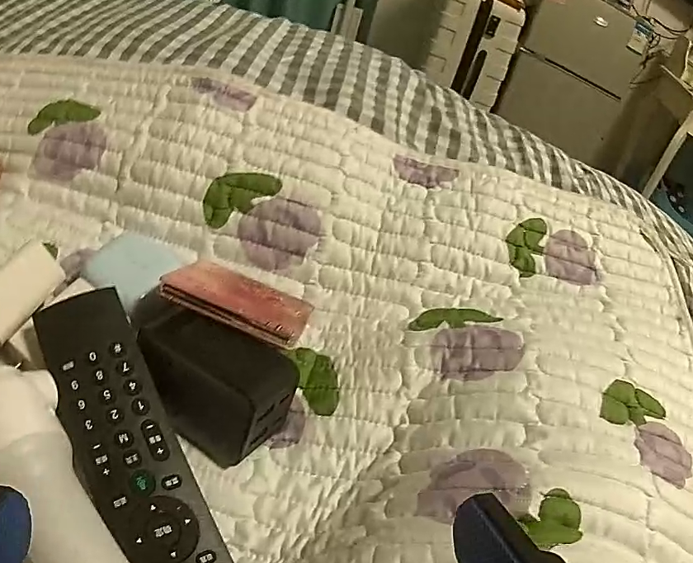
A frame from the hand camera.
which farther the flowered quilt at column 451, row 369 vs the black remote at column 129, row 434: flowered quilt
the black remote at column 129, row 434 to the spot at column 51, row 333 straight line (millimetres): 59
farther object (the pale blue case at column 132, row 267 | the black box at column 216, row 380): pale blue case
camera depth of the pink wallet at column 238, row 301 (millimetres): 234
